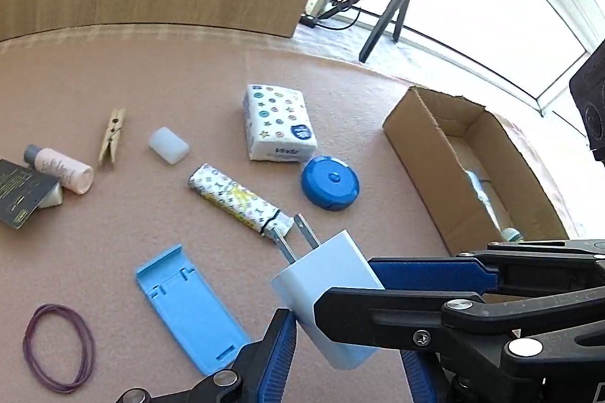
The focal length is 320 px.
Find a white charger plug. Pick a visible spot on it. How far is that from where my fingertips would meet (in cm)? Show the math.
Where the fingertips would meet: at (346, 316), depth ≈ 13.1 cm
White charger plug: at (335, 263), depth ≈ 11.8 cm
Forward = object depth - fingertip depth = 11.8 - 13.1 = -1.3 cm
Right of the fingertips ≈ -0.4 cm
Down from the fingertips ≈ -2.4 cm
Total distance = √(forward² + right² + down²) = √((-1.3)² + (-0.4)² + (-2.4)²) = 2.8 cm
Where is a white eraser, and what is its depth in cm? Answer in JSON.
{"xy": [170, 147], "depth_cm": 20.6}
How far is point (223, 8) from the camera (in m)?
0.310
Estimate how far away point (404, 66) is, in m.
0.506
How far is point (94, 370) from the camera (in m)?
0.125
